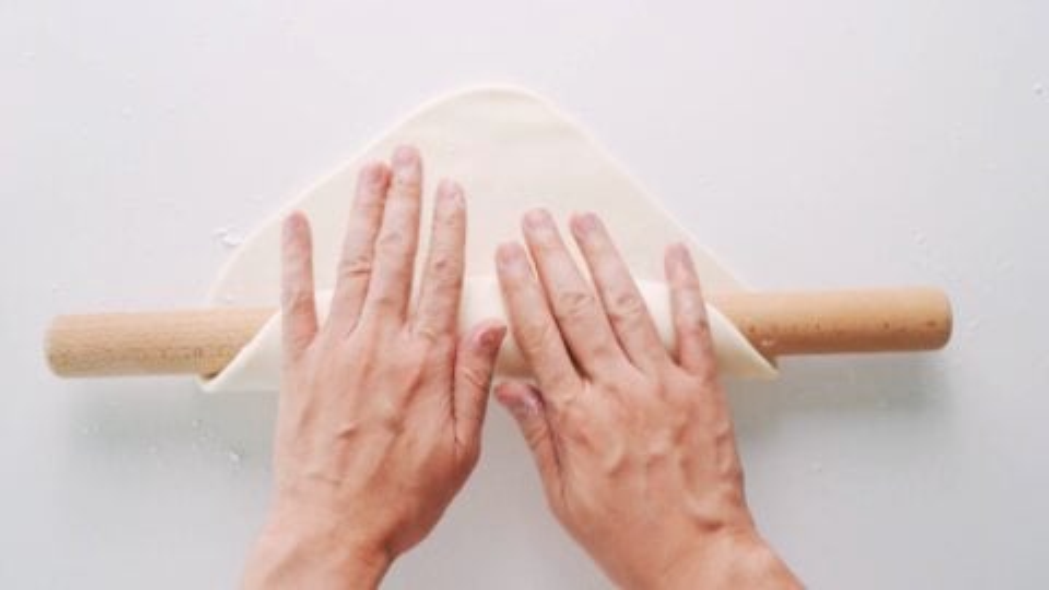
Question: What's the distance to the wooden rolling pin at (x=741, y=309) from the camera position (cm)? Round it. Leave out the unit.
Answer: 69

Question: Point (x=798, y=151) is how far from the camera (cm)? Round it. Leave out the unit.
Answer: 76

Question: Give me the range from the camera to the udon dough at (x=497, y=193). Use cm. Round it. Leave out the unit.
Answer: 73

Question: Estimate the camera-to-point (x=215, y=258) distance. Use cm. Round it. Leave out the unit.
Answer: 76

